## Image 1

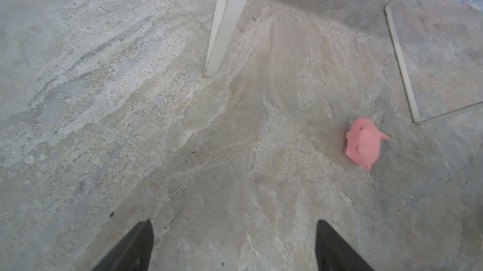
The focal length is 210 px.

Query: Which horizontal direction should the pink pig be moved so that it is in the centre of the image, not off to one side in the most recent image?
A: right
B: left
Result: B
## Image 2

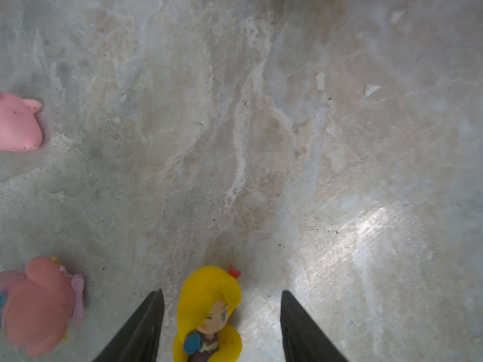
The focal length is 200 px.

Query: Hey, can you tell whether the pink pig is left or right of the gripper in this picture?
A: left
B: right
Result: A
